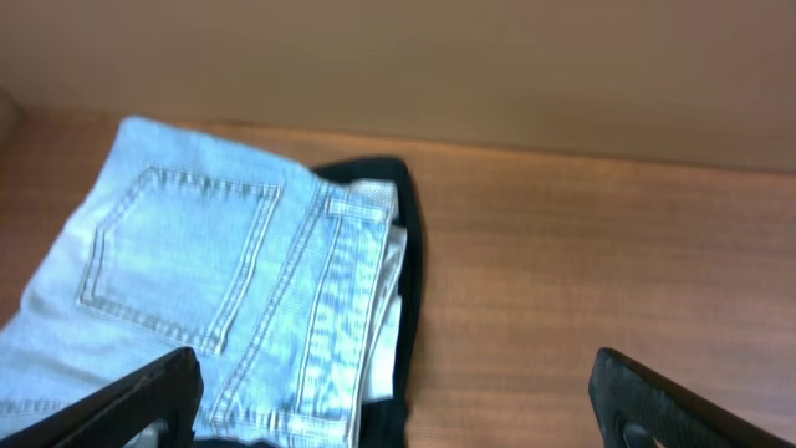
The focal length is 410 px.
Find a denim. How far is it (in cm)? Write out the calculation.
Location: (225, 255)
Endpoints: (33, 276), (396, 288)
Span in pixels = √((396 − 33)² + (288 − 276)²) = 363 px
Actual span ≈ 26.9 cm
Distance from the camera = focal length × actual span ÷ span in pixels = 410 × 26.9 ÷ 363 = 30.4 cm
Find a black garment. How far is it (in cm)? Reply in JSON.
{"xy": [386, 415], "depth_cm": 28.0}
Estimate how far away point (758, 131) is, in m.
0.358
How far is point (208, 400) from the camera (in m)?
0.246
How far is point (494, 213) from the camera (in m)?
0.388
